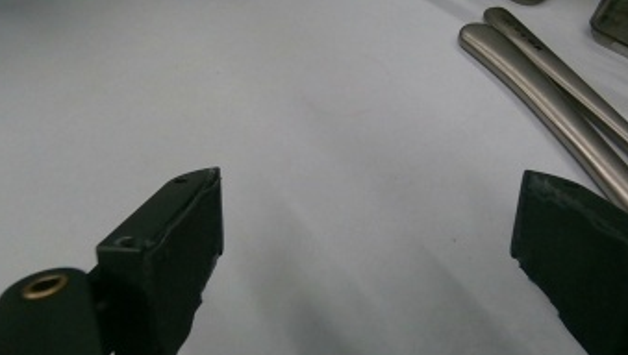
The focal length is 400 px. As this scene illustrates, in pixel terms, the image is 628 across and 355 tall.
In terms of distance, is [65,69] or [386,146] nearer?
[386,146]

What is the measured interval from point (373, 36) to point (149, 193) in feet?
0.401

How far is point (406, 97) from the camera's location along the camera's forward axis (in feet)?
0.543

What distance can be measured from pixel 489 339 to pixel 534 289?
0.068ft

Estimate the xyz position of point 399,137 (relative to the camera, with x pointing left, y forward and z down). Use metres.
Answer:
(-0.033, 0.154, -0.015)

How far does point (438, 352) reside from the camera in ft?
0.364

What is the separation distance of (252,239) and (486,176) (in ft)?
0.275

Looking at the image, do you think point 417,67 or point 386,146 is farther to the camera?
point 417,67

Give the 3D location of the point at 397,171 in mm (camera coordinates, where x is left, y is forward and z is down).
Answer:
(-30, 145, -2)

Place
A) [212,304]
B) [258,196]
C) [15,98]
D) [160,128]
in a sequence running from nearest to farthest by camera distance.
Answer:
[212,304]
[258,196]
[160,128]
[15,98]

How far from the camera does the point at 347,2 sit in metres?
0.208

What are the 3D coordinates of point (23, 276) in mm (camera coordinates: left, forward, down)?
(98, 140, 33)

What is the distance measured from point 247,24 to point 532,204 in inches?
6.69

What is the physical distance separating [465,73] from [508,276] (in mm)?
90

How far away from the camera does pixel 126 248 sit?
61mm

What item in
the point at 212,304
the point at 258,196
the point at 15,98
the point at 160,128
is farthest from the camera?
the point at 15,98

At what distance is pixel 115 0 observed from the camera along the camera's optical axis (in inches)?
9.25

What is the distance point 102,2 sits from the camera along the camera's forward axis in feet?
0.773

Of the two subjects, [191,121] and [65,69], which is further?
[65,69]

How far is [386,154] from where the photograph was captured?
0.150 metres

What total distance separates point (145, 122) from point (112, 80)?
3.8 centimetres

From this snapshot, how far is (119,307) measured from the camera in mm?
62

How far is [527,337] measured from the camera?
0.110 metres
